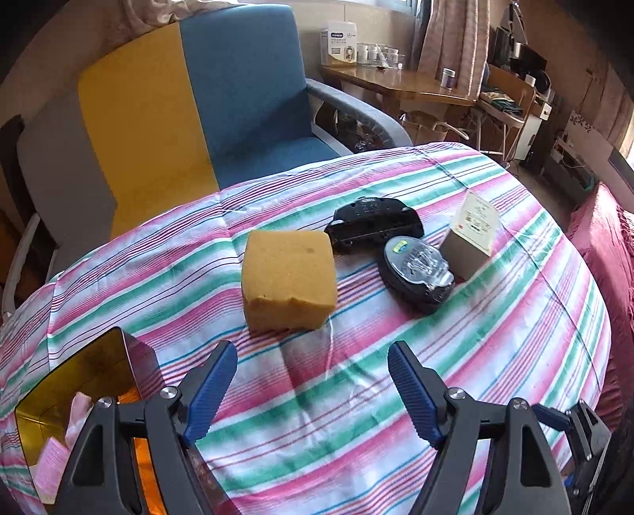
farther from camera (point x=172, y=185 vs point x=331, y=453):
point x=172, y=185
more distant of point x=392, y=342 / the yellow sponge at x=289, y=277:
point x=392, y=342
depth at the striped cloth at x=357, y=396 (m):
0.17
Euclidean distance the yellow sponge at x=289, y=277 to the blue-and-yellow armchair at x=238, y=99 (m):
0.70
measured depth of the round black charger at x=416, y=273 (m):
0.20
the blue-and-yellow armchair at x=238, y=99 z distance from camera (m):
0.57
